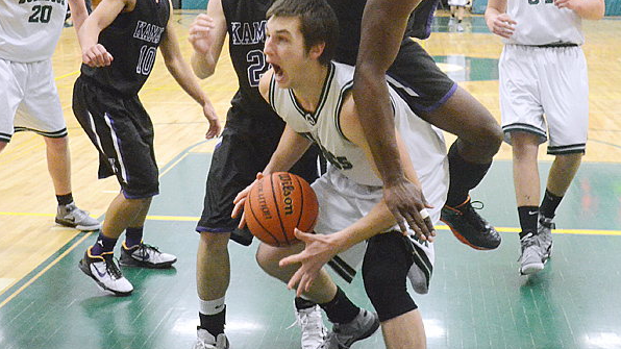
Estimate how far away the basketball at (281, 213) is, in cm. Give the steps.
Opposite edges: (243, 209), (318, 209)
Physical size ~ 25.0 cm
Apparent size = 318 - 243 = 75 px
Focal length ~ 750 px
Distance = focal length * physical size / apparent size = 750 * 25.0 / 75 = 250.0 cm
